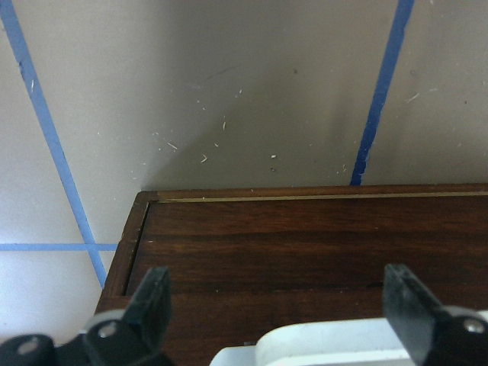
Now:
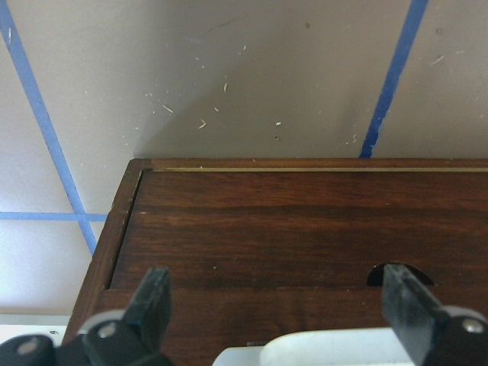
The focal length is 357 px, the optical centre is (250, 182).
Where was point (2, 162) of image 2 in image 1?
[20, 198]
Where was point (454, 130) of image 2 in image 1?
[435, 157]
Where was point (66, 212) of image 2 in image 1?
[77, 242]
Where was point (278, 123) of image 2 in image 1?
[273, 156]
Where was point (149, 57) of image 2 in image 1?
[156, 101]
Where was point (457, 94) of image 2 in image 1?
[434, 126]
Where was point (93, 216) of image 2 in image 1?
[102, 245]
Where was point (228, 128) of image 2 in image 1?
[227, 161]
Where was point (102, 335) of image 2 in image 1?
on the gripper
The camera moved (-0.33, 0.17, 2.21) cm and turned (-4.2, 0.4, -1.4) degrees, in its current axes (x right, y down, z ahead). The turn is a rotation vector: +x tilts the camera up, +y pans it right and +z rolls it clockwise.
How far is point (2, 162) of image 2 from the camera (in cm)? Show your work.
Same point in image 1: (20, 198)
Lens distortion: small
Without the rotation = (20, 198) rotated by (4.2, -0.4, 1.4) degrees = (16, 166)
Disparity in x = 16 - 2 = 14 px
Pixels from centre = 16 - 250 = -234 px
Depth = (focal length * move right - pixels from centre * move ahead) / disparity = (357 * (-0.33) - (-234) * 2.21) / 14 = (-117.81 - (-517.14)) / 14 = 399.33 / 14 = 28.5 cm
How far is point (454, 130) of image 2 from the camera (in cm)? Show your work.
Same point in image 1: (435, 157)
Lens distortion: small
Without the rotation = (435, 157) rotated by (4.2, -0.4, 1.4) degrees = (434, 135)
Disparity in x = 434 - 454 = -20 px
Pixels from centre = 434 - 250 = 184 px
Depth = (focal length * move right - pixels from centre * move ahead) / disparity = (357 * (-0.33) - 184 * 2.21) / (-20) = (-117.81 - 406.64) / (-20) = -524.45 / (-20) = 26.2 cm
